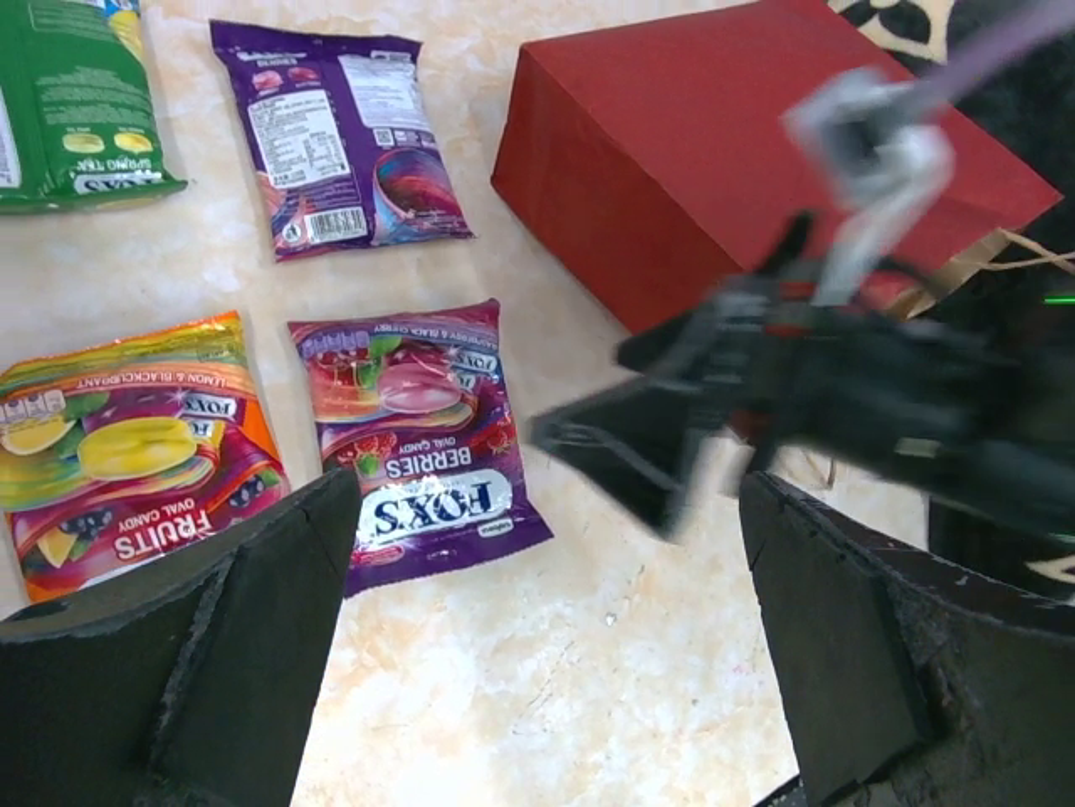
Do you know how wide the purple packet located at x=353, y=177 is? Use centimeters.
Looks like 11.9 cm.
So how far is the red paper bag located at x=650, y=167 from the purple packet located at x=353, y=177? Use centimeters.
Around 18.7 cm, point to point.
